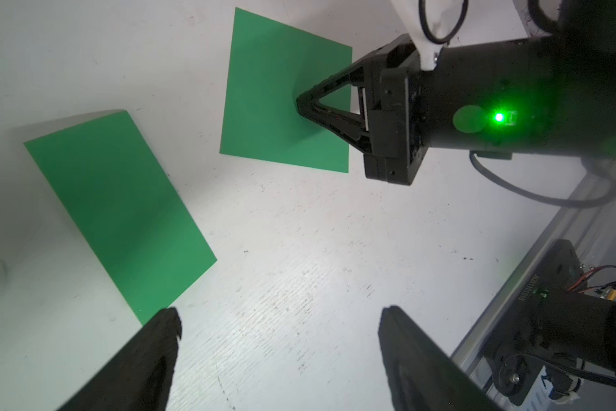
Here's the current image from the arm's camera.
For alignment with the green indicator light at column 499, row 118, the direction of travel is right.
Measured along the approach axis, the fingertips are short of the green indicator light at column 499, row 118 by 7.1 centimetres.
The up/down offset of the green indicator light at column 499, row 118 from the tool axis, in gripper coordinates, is 4.7 centimetres up.
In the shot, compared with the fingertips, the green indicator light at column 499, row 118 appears higher.
